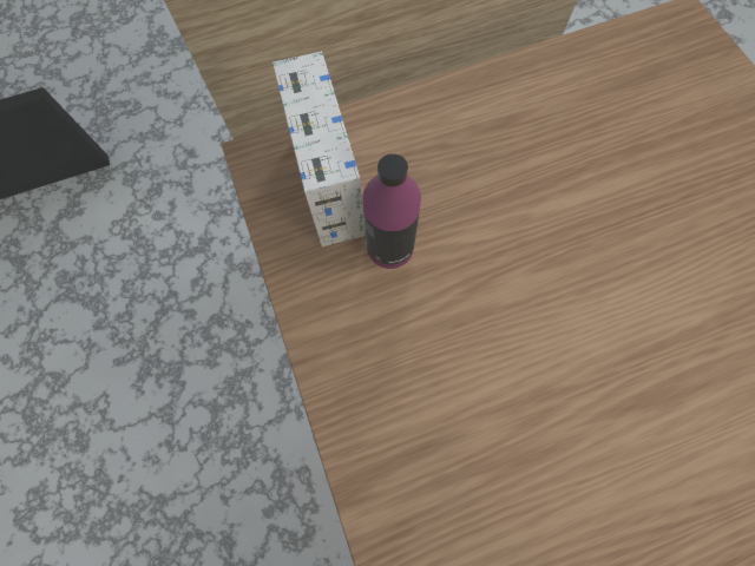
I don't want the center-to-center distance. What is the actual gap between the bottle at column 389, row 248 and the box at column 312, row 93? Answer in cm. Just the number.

0.6

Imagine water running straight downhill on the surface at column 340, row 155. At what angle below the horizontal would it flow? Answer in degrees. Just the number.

0

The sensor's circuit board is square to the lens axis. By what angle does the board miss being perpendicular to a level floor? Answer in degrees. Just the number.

70

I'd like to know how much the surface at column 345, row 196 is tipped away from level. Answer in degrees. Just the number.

90

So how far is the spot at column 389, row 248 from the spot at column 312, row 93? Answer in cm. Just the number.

20.4

